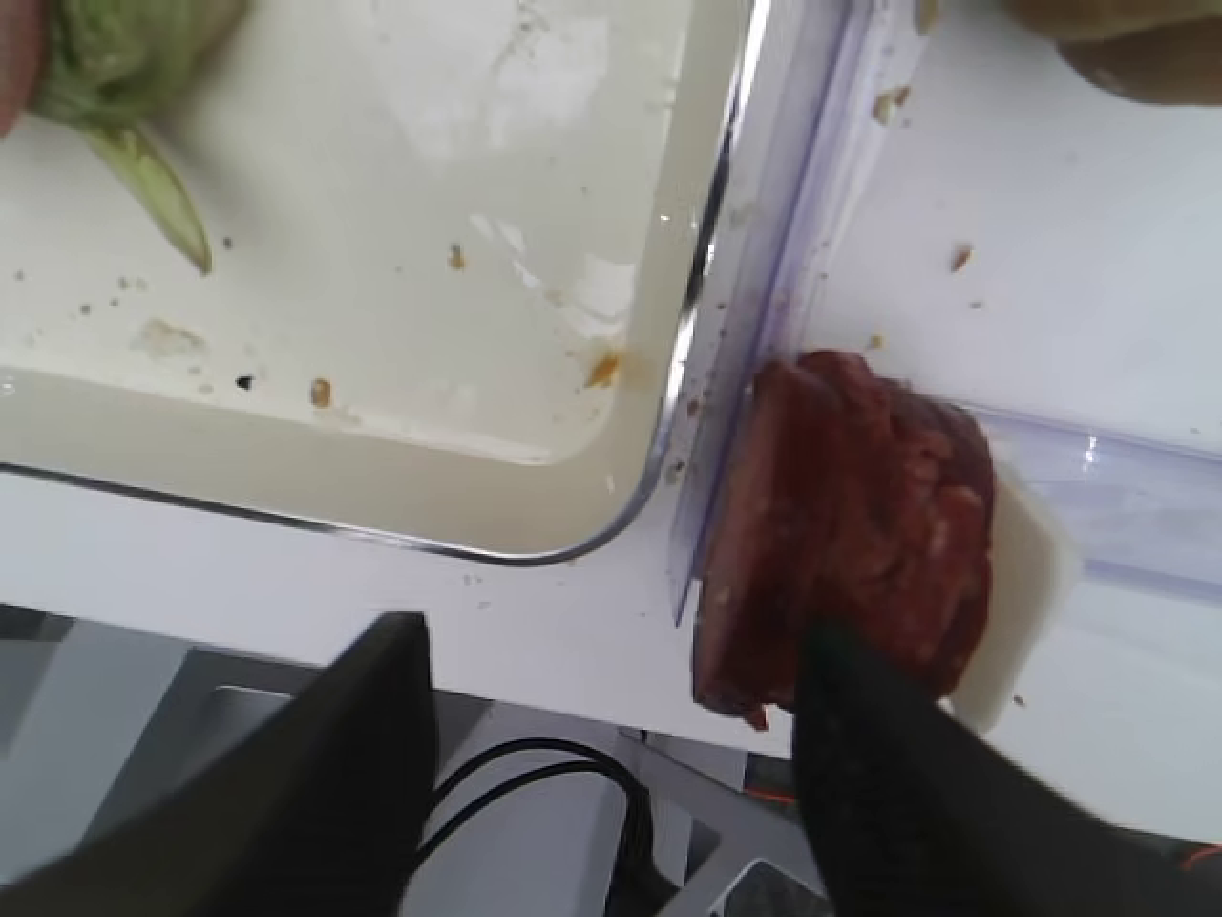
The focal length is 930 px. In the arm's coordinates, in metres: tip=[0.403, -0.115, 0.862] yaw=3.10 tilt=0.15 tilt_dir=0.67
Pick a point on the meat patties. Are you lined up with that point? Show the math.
Meat patties: at (848, 547)
Where the gripper would land: (652, 443)
Error right in the picture ≈ 0.033 m
Error up in the picture ≈ 0.003 m
Picture right, in the arm's axes = (cos(yaw), sin(yaw)) = (cos(3.10), sin(3.10)) = (-0.999, 0.042)
Picture up, in the arm's axes = (-sin(yaw), cos(yaw)) = (-0.042, -0.999)
Move = error right · picture right + error up · picture up = 0.033 · (-0.999, 0.042) + 0.003 · (-0.042, -0.999) = (-0.033, -0.002) m
Target = tip + move = (0.403, -0.115) + (-0.033, -0.002) = (0.370, -0.117) m
Length of the move = √((-0.033)² + (-0.002)²) = 0.033 m
Lined up (within 0.02 m)? 0.033 ≥ 0.02, so no
